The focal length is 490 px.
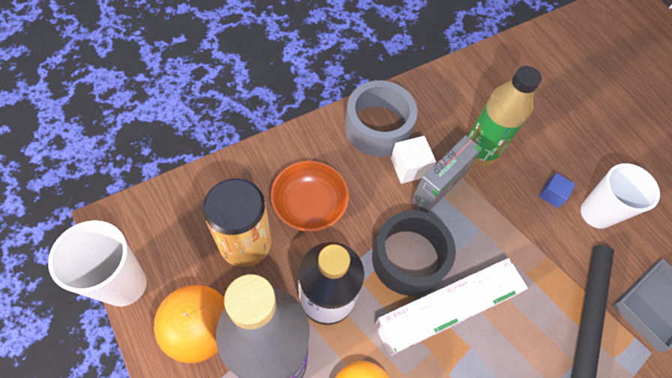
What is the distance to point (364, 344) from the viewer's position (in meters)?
0.579

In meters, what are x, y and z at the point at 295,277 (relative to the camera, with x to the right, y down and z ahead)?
(-0.051, 0.111, 0.611)

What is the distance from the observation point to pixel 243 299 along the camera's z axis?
0.295m

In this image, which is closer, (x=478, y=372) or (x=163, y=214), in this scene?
(x=478, y=372)

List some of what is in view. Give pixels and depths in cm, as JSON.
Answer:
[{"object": "bottle", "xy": [330, 282], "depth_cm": 48.0}, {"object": "cube", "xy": [556, 190], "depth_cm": 65.6}, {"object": "block", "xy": [412, 159], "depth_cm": 64.9}]

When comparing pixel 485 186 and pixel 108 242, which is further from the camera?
pixel 485 186

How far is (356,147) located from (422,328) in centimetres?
27.0

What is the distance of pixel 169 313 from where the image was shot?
0.511 metres

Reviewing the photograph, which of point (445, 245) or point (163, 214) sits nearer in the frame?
point (445, 245)

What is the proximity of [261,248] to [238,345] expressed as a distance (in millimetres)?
229

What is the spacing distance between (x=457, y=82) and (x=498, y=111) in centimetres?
18.2

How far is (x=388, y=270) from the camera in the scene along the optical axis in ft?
1.875

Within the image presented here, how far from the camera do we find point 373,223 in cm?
65.0

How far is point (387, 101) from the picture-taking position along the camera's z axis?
2.358ft

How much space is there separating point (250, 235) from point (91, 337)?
893mm

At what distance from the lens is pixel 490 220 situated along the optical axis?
2.168ft

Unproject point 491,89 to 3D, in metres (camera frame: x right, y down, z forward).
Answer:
(0.243, -0.155, 0.762)

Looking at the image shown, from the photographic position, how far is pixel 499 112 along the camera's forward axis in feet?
1.961
